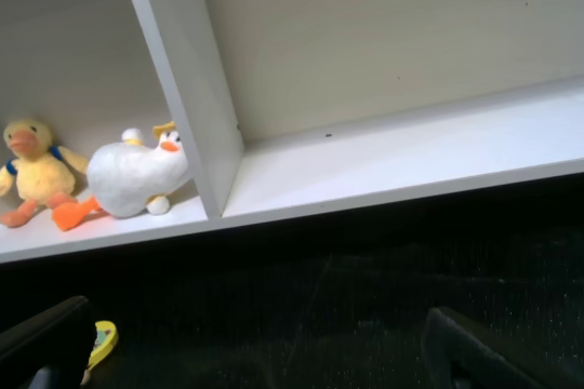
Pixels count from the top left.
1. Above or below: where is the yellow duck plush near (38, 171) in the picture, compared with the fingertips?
above
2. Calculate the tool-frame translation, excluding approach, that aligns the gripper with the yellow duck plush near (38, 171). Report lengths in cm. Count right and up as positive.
(-28, -10)
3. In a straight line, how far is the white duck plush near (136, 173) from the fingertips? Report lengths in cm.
28
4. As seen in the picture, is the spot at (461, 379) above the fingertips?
no
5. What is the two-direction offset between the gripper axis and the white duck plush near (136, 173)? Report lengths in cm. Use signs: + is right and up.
(-13, -7)
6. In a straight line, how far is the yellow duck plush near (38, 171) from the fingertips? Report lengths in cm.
43
